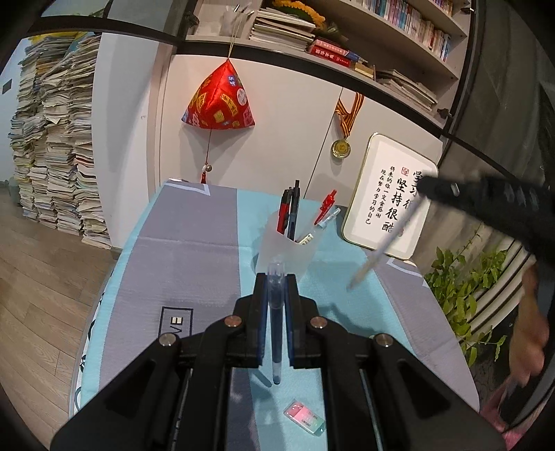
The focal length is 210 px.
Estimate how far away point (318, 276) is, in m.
0.33
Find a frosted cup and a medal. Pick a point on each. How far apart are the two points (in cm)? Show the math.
Frosted cup: at (295, 256), depth ~ 24.9 cm
Medal: at (340, 147), depth ~ 63.8 cm
Offset in the image plane ~ 34.1 cm
Depth offset = 63.8 - 24.9 = 38.9 cm
Total distance = sqrt(offset in the image plane**2 + depth offset**2) = sqrt(34.1**2 + 38.9**2) = 51.7 cm
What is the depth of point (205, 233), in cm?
33.9
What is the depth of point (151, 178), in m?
0.60
